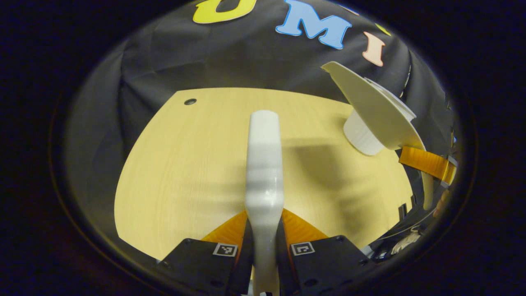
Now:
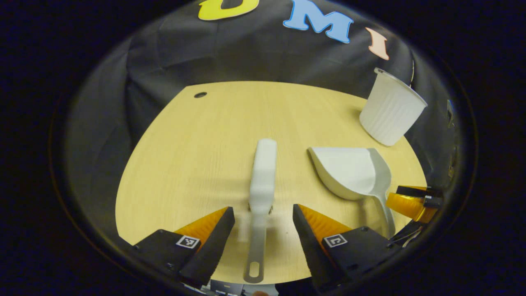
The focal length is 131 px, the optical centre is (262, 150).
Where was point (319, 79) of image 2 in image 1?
[305, 85]
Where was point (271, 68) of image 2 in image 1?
[260, 75]
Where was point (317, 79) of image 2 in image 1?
[303, 85]
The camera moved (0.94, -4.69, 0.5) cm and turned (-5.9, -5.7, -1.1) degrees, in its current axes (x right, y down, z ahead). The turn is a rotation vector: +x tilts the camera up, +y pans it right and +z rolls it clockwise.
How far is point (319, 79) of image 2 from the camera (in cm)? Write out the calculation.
In image 1: (305, 85)
Lens distortion: too large to triangulate
Depth: about 53.2 cm
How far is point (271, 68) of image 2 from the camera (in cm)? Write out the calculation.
In image 1: (260, 75)
Lens distortion: too large to triangulate
Depth: about 50.8 cm
